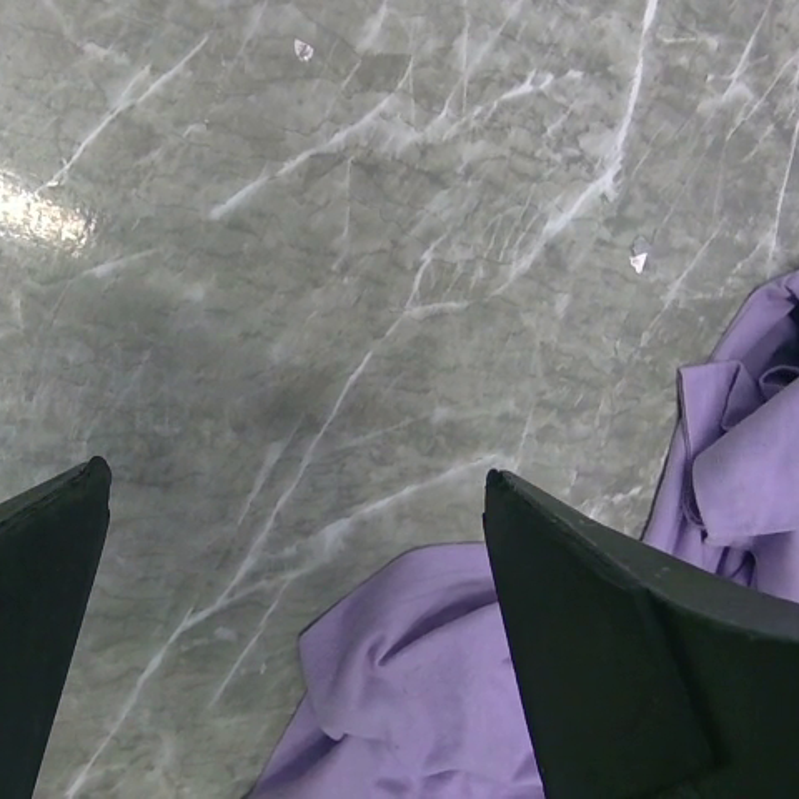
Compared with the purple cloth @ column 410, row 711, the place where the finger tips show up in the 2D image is higher.
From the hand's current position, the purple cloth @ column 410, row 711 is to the right.
